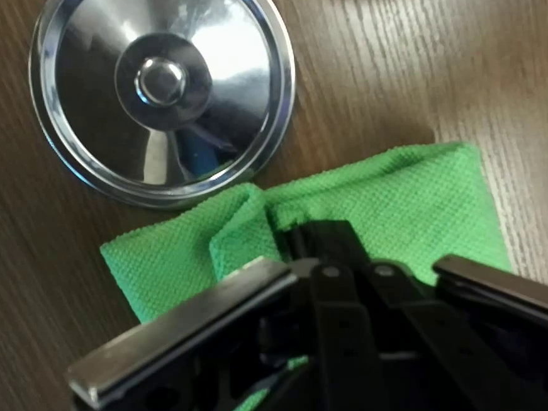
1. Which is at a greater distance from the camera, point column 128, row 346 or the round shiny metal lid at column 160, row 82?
It's the round shiny metal lid at column 160, row 82.
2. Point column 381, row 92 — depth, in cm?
Estimated at 18.3 cm.
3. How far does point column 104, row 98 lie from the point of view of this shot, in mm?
I'd say 176 mm.
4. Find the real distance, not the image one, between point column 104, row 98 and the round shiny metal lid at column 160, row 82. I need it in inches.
About 0.9 in apart.
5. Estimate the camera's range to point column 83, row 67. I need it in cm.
I'd estimate 17.2 cm.
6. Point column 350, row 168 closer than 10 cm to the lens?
No.
